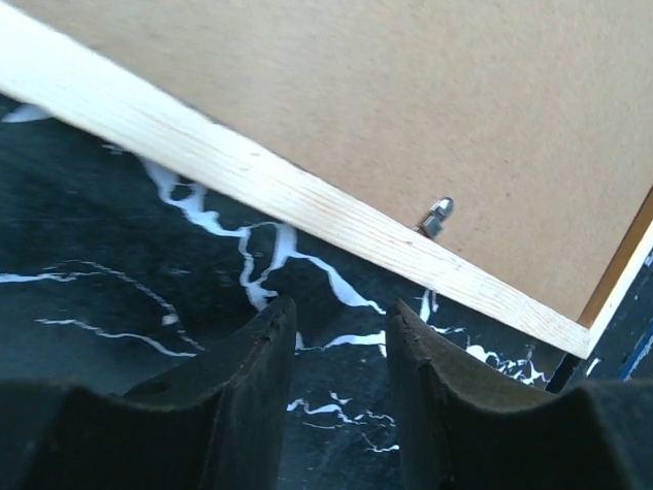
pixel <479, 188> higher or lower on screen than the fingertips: Higher
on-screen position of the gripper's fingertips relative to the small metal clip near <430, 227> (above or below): Below
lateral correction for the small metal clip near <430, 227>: Right: 3.2 centimetres
